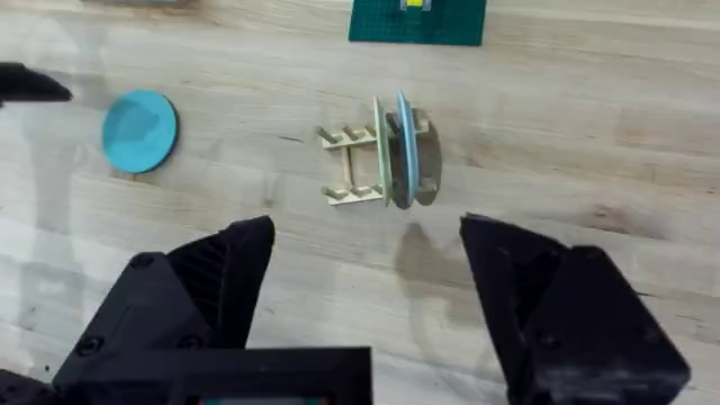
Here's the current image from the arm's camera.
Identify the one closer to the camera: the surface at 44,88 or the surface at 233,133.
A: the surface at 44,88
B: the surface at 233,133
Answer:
A: the surface at 44,88
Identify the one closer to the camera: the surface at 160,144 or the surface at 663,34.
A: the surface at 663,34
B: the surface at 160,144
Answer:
A: the surface at 663,34
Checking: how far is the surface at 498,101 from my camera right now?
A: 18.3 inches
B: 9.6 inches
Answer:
A: 18.3 inches
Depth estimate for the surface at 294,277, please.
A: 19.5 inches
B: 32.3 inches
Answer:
A: 19.5 inches
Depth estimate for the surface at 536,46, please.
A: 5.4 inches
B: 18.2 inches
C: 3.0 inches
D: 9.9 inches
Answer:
B: 18.2 inches
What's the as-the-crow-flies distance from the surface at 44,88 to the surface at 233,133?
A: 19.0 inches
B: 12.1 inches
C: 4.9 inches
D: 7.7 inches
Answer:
D: 7.7 inches
